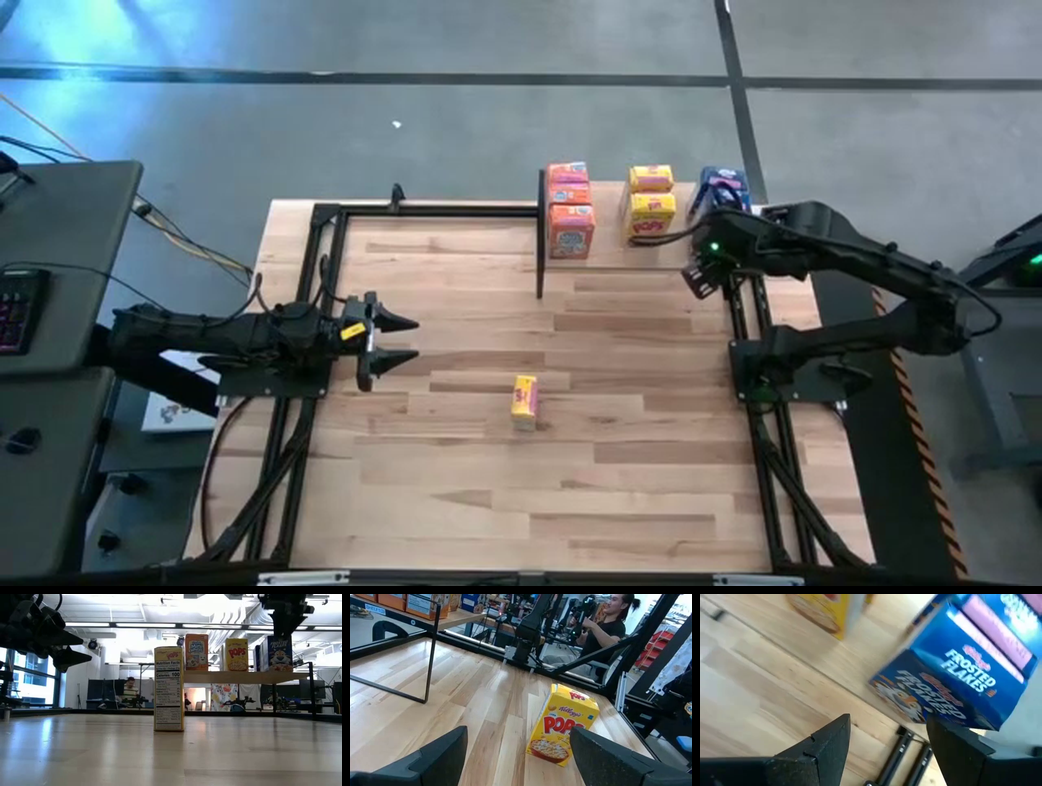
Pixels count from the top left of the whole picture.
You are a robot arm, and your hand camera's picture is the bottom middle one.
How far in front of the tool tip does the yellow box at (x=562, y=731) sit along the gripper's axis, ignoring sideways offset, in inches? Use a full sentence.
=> In the gripper's forward direction, the gap from the tips to the yellow box at (x=562, y=731) measures 6.8 in.
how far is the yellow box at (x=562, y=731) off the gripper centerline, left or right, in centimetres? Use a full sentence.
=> For the fingers to line up with the yellow box at (x=562, y=731), the hand should shift 8.1 cm right.
